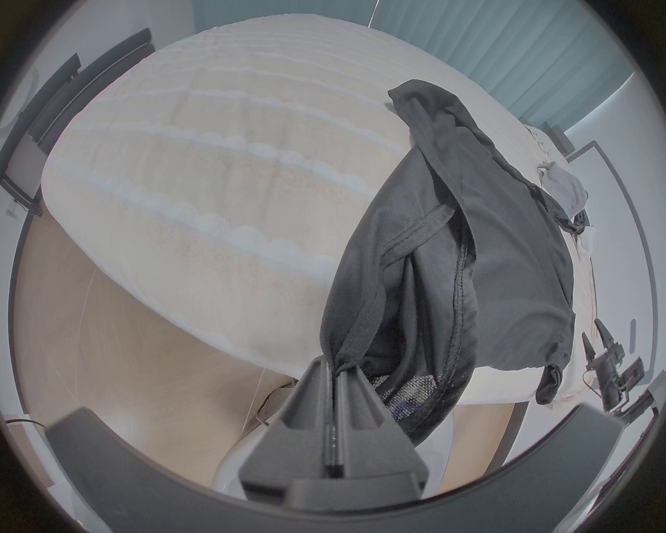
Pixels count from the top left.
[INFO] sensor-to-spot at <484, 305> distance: 139 mm
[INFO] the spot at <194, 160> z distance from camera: 117 mm
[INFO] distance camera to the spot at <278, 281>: 109 mm
